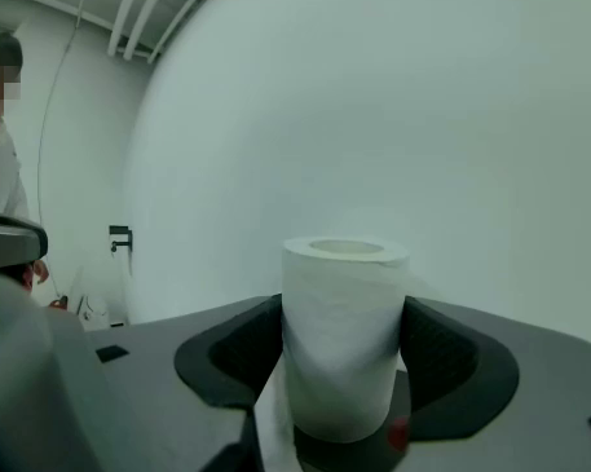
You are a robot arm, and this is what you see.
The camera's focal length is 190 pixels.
<question>Compared with the spot at [303, 159], is the spot at [457, 318] farther from the camera? Reply YES or NO.</question>
<answer>NO.</answer>
<question>what depth is the spot at [230, 207] at</question>
<answer>223 millimeters.</answer>
<question>From this vantage point, how far off is the spot at [435, 93]?</question>
<answer>84 millimeters.</answer>
<question>please estimate depth for the spot at [378, 43]</question>
<answer>104 millimeters.</answer>
<question>closest to cam between the spot at [277, 31] and the spot at [312, 107]?</question>
<answer>The spot at [312, 107].</answer>
<question>Report the point-to-point distance between the spot at [303, 159] and the spot at [435, 93].</question>
<answer>112 millimeters.</answer>
